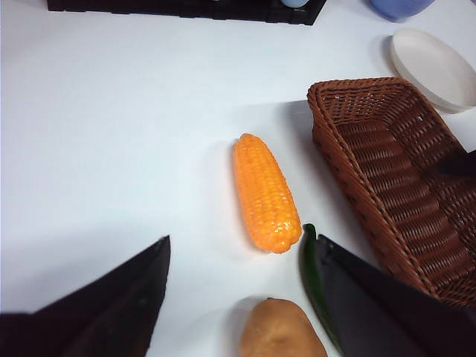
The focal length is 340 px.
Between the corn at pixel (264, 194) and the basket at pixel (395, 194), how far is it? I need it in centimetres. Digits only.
19.2
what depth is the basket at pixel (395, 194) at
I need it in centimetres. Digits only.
41.4
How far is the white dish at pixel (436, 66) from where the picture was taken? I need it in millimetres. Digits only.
656
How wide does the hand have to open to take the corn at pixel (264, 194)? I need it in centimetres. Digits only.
5.3
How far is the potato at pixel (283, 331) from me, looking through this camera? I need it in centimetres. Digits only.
24.0
